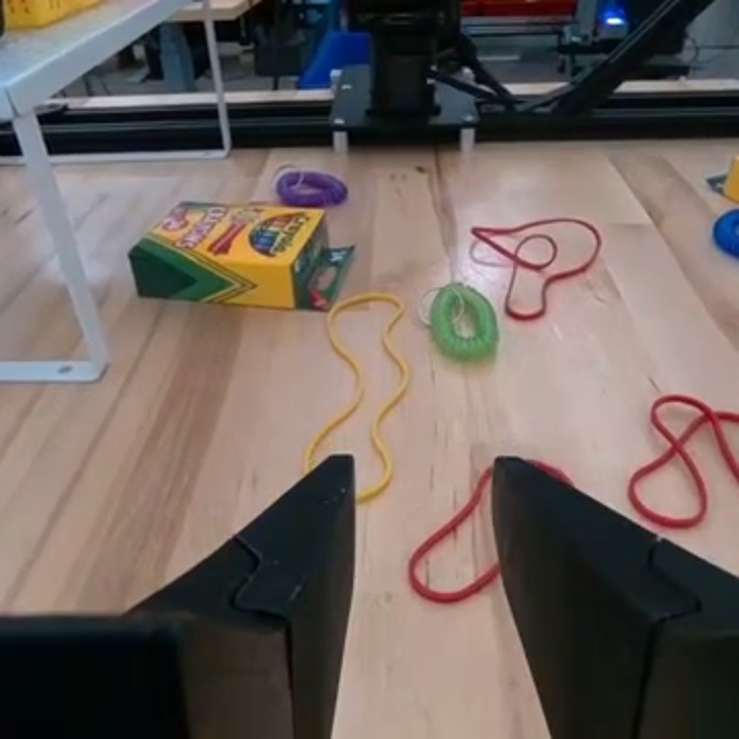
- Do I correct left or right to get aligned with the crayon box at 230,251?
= left
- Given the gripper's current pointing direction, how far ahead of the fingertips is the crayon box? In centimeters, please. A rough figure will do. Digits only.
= 27
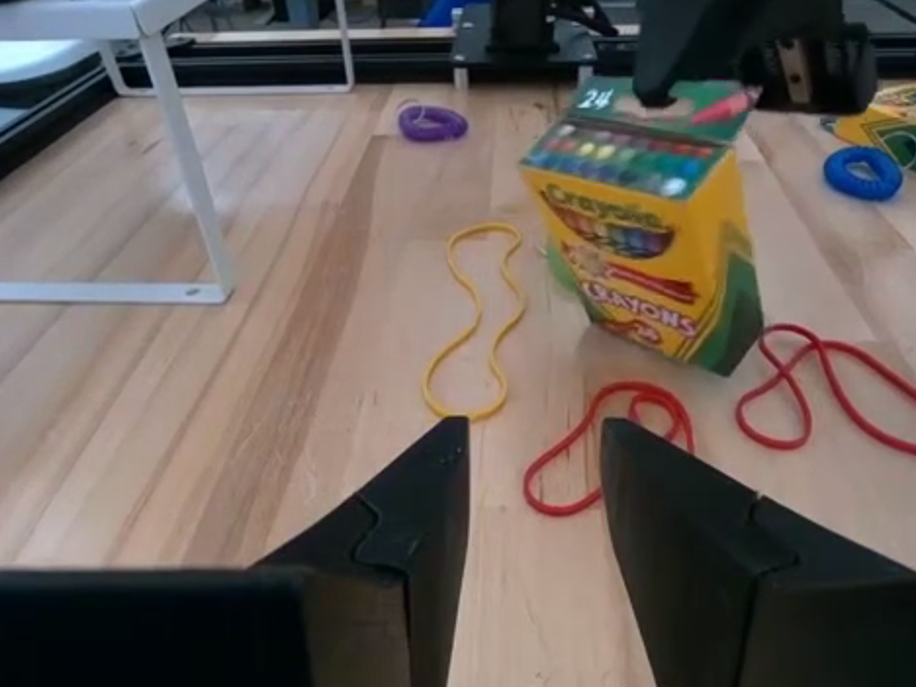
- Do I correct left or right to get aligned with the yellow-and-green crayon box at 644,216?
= right
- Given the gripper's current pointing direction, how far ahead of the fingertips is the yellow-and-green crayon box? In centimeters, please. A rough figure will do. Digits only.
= 12
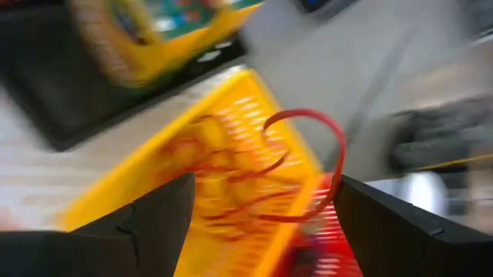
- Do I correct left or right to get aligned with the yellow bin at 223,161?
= left
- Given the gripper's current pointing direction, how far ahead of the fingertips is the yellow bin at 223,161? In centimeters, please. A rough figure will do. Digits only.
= 11
